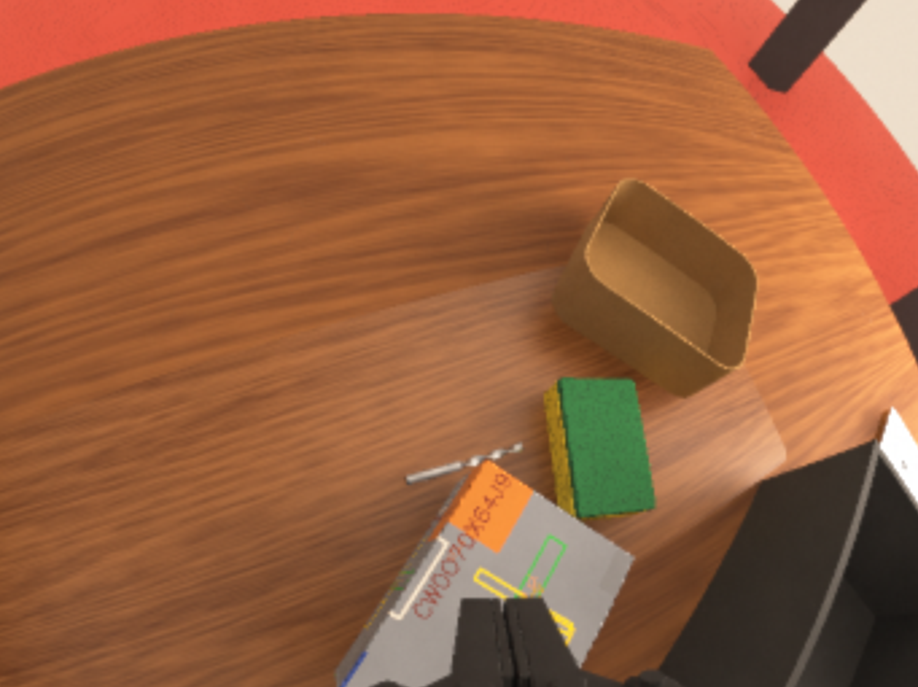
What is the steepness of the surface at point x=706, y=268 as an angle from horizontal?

approx. 89 deg

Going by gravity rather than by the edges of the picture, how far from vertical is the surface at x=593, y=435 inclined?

approx. 90 deg

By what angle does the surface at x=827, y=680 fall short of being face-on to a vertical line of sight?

approx. 0 deg

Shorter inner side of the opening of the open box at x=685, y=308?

approx. 13.1 centimetres

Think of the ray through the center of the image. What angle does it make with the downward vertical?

approx. 30 deg

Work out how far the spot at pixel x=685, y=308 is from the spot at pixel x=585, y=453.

approx. 20.4 centimetres

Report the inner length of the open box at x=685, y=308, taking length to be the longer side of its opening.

approx. 15.0 centimetres

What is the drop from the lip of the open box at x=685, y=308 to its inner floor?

approx. 6.1 centimetres

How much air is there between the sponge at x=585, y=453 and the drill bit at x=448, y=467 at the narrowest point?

approx. 2.2 centimetres

